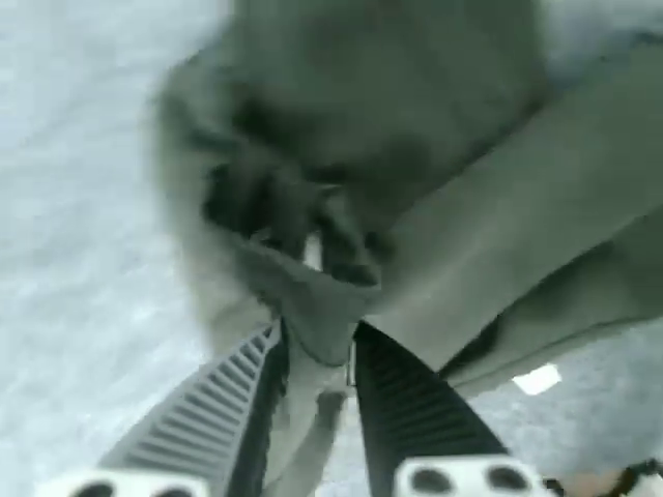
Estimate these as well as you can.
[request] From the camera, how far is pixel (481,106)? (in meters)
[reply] 0.165 meters
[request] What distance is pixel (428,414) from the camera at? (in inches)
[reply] 3.6 inches
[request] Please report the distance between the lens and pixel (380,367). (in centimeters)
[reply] 11.0 centimeters
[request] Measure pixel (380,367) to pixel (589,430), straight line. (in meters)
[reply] 0.166 meters
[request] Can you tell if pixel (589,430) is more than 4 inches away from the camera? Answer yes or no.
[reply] yes
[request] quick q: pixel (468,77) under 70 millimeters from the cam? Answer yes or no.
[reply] no
